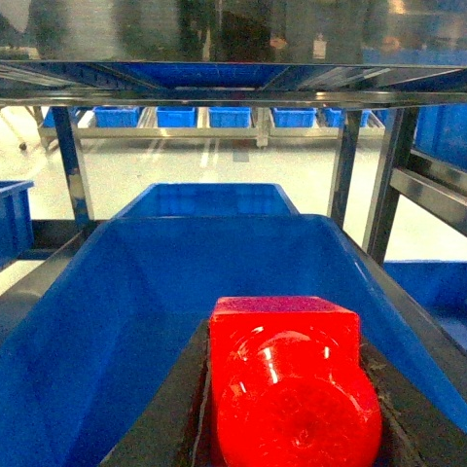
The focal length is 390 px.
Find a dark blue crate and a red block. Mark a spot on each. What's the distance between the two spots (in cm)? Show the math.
Dark blue crate: pixel (160, 199), depth ≈ 100.2 cm
Red block: pixel (296, 404), depth ≈ 6.4 cm
Offset across the image ≈ 24.5 cm
Depth offset = 100.2 - 6.4 = 93.8 cm
Total distance = sqrt(offset across the image^2 + depth offset^2) = sqrt(24.5^2 + 93.8^2) = 96.9 cm
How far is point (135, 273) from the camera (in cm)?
60.0
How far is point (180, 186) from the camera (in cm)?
102.5
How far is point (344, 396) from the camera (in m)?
0.064
